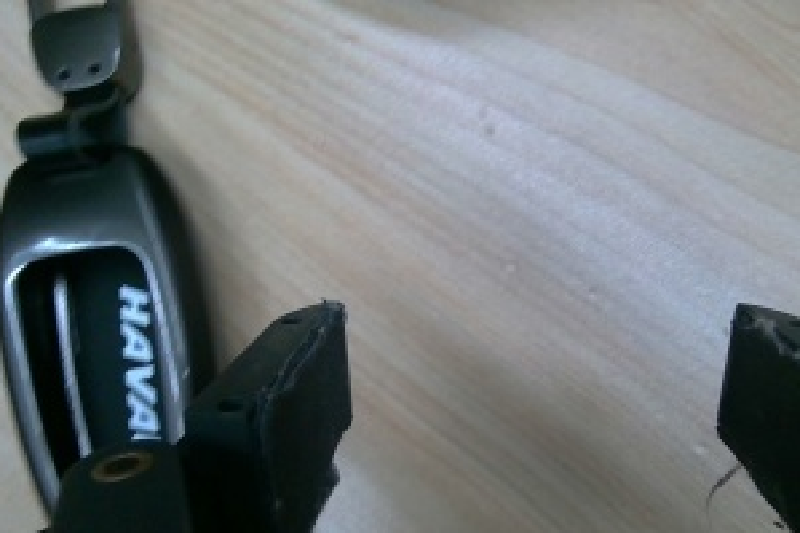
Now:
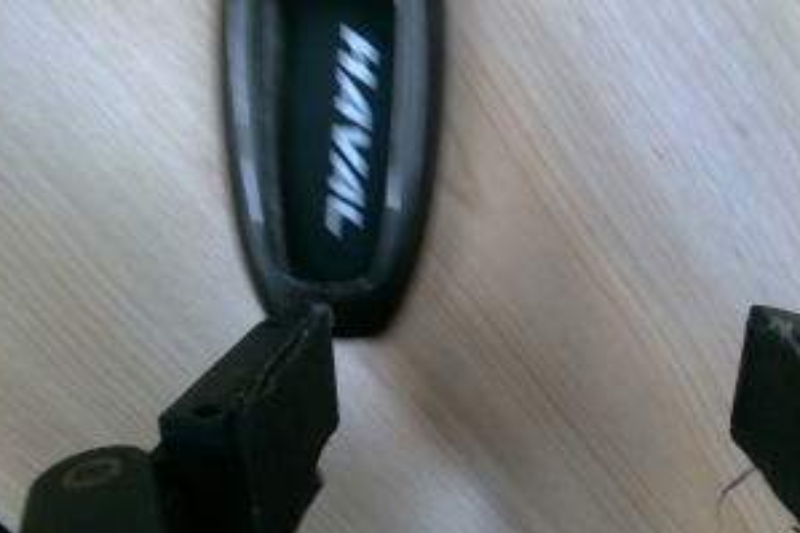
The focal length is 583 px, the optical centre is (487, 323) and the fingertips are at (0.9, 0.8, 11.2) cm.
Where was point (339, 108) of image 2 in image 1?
[127, 356]
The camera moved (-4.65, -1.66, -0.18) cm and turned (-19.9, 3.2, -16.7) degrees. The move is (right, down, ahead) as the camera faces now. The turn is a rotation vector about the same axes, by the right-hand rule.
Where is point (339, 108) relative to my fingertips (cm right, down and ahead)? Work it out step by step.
Match in image 1: (127, 356)
Lens distortion: small
Without the rotation = (127, 356) rotated by (19.9, -3.2, 16.7) degrees = (88, 23)
Shift in x = 88 - 339 = -251 px
Pixels from centre = 88 - 487 = -399 px
Depth = (focal length * move right - pixels from centre * move ahead) / shift = (583 * (-4.65) - (-399) * (-0.18)) / (-251) = (-2710.95 - 71.82) / (-251) = -2782.77 / (-251) = 11.1 cm
Right of the camera = (x - centre x) * depth / focal length = (339 - 487) * 11.1 / 583 = -2.8 cm
Down from the camera = (y - centre y) * depth / focal length = (108 - 323) * 11.1 / 583 = -4.1 cm
Offset = (right, down, depth) - fingertips = (-2.8, -4.1, 11.1) - (0.9, 0.8, 11.2) = (-3.7, -4.9, -0.1) cm
Would closing now pinch that exact spot? no
